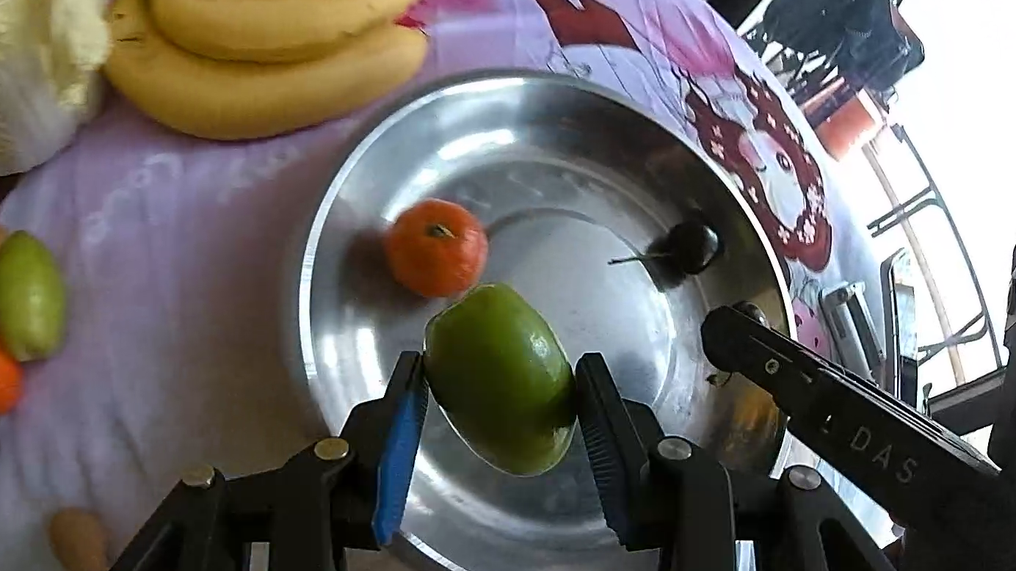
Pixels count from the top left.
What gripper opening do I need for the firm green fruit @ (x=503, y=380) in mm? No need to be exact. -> 35 millimeters
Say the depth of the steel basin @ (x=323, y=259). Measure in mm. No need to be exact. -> 145 millimeters
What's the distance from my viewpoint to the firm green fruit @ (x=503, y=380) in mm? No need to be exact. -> 101 millimeters
